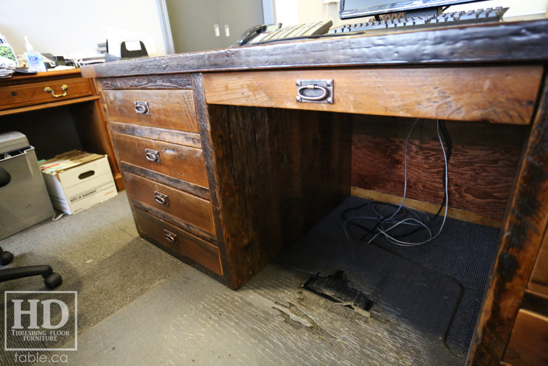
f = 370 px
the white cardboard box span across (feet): 1.0
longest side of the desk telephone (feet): 0.8
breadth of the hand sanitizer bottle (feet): 0.2
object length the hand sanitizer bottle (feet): 0.6
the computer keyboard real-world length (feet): 1.5
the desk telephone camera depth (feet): 3.2
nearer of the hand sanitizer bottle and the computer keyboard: computer keyboard
